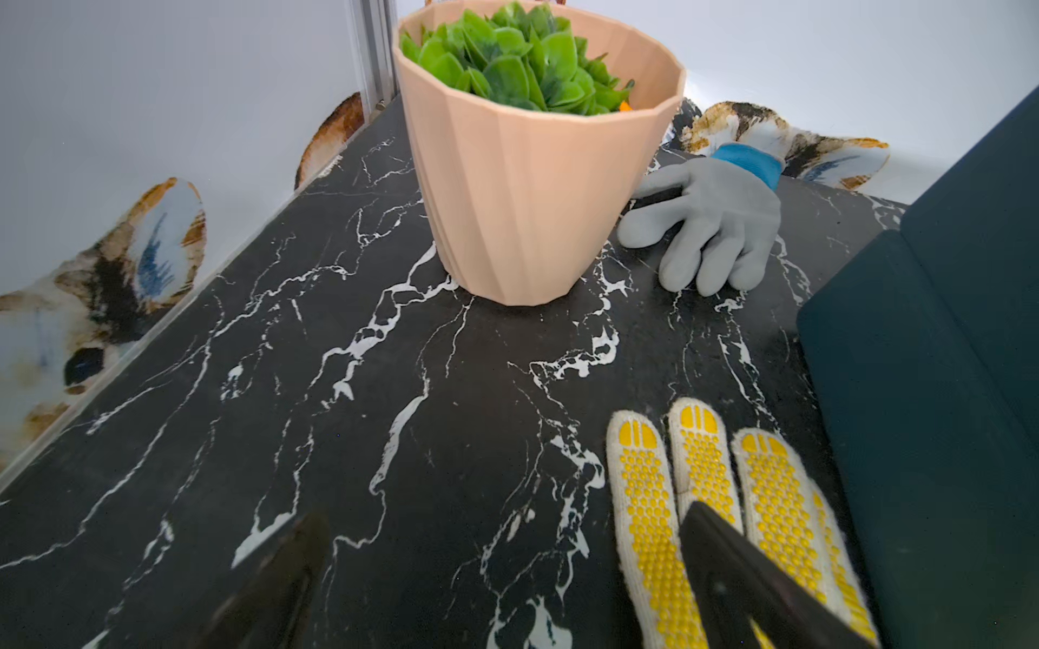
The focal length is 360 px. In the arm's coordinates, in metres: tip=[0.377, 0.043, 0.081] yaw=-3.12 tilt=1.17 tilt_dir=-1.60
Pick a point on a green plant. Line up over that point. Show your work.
Green plant: at (510, 57)
Going straight down, the gripper lands at: (488, 565)
Error right in the picture ≈ -0.005 m (measured in the arm's xy plane; from this camera angle, the point appears right of the landing spot)
Error up in the picture ≈ 0.135 m
Picture right, in the arm's axes = (cos(yaw), sin(yaw)) = (cos(-3.12), sin(-3.12)) = (-1.000, -0.022)
Picture up, in the arm's axes = (-sin(yaw), cos(yaw)) = (0.022, -1.000)
Move = error right × picture right + error up × picture up = -0.005 × (-1.000, -0.022) + 0.135 × (0.022, -1.000) = (0.008, -0.135) m
New position = tip + move = (0.377, 0.043) + (0.008, -0.135) = (0.385, -0.092) m
Length of the move = √(0.008² + (-0.135)²) = 0.135 m
Already lined up (within 0.02 m)? 0.135 ≥ 0.02, so no
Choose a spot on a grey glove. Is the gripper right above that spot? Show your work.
Grey glove: at (727, 206)
Going straight down, the gripper lands at: (488, 565)
Error right in the picture ≈ 0.176 m
Error up in the picture ≈ 0.218 m
Picture right, in the arm's axes = (cos(yaw), sin(yaw)) = (cos(-3.12), sin(-3.12)) = (-1.000, -0.022)
Picture up, in the arm's axes = (-sin(yaw), cos(yaw)) = (0.022, -1.000)
Move = error right × picture right + error up × picture up = 0.176 × (-1.000, -0.022) + 0.218 × (0.022, -1.000) = (-0.171, -0.222) m
New position = tip + move = (0.377, 0.043) + (-0.171, -0.222) = (0.206, -0.179) m
Length of the move = √((-0.171)² + (-0.222)²) = 0.280 m
Lined up (within 0.02 m)? 0.280 ≥ 0.02, so no
